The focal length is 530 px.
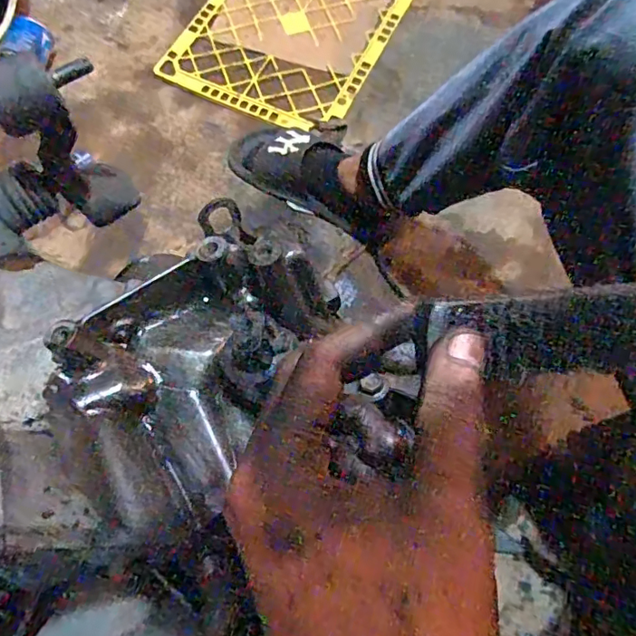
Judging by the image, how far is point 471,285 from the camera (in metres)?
0.753

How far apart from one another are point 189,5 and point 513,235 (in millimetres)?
681

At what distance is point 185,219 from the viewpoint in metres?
0.752

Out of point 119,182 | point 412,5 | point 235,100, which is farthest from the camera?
point 412,5

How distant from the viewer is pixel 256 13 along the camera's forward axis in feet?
2.865

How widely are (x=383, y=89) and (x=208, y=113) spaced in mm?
296

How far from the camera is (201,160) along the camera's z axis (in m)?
0.792

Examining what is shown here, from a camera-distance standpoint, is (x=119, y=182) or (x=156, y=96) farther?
(x=156, y=96)

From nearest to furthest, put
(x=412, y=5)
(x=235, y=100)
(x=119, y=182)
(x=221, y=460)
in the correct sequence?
(x=221, y=460)
(x=119, y=182)
(x=235, y=100)
(x=412, y=5)

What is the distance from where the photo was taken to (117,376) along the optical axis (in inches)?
11.12

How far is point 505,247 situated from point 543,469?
1.408 ft

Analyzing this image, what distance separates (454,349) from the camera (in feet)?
0.548

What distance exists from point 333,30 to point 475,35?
0.813 ft

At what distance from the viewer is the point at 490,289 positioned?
2.450 feet

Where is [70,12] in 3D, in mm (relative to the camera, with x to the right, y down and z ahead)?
(-431, -533, 856)

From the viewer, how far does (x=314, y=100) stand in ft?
2.724

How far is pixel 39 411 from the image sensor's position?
256 mm

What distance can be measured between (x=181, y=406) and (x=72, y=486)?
0.070m

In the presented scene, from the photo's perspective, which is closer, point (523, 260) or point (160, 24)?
point (523, 260)

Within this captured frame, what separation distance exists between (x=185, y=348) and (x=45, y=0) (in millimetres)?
890

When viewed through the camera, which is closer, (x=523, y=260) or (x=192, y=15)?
(x=523, y=260)

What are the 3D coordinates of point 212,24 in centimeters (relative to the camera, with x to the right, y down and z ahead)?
(-18.3, -51.2, 87.1)

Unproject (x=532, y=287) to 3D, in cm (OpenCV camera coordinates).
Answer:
(29.5, -4.4, 74.4)
